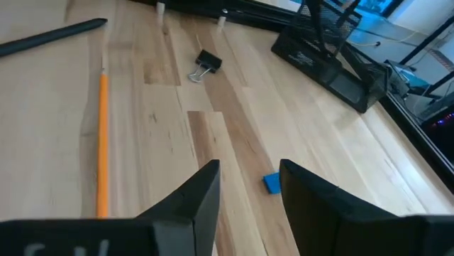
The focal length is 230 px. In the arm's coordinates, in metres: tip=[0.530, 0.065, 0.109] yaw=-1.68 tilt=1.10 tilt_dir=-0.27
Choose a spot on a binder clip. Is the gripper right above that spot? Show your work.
Binder clip: pixel (206, 64)
Going straight down, the gripper lands at: (202, 236)
Gap right in the image ≈ -0.016 m
Gap up in the image ≈ 0.214 m
Image right, in the arm's axes = (cos(yaw), sin(yaw)) = (cos(-1.68), sin(-1.68)) = (-0.109, -0.994)
Image up, in the arm's axes = (-sin(yaw), cos(yaw)) = (0.994, -0.109)
Move = gap right × image right + gap up × image up = -0.016 × (-0.109, -0.994) + 0.214 × (0.994, -0.109) = (0.214, -0.007) m
Goal = tip + move = (0.530, 0.065) + (0.214, -0.007) = (0.744, 0.058) m
Length of the move = √(0.214² + (-0.007)²) = 0.214 m
Lined up (within 0.02 m)? 0.214 ≥ 0.02, so no
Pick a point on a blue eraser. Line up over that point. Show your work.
Blue eraser: pixel (272, 183)
Going straight down, the gripper lands at: (202, 236)
Gap right in the image ≈ 0.069 m
Gap up in the image ≈ 0.058 m
Image right, in the arm's axes = (cos(yaw), sin(yaw)) = (cos(-1.68), sin(-1.68)) = (-0.109, -0.994)
Image up, in the arm's axes = (-sin(yaw), cos(yaw)) = (0.994, -0.109)
Move = gap right × image right + gap up × image up = 0.069 × (-0.109, -0.994) + 0.058 × (0.994, -0.109) = (0.050, -0.075) m
Goal = tip + move = (0.530, 0.065) + (0.050, -0.075) = (0.580, -0.010) m
Length of the move = √(0.050² + (-0.075)²) = 0.090 m
Lined up already (within 0.02 m)? 0.090 ≥ 0.02, so no
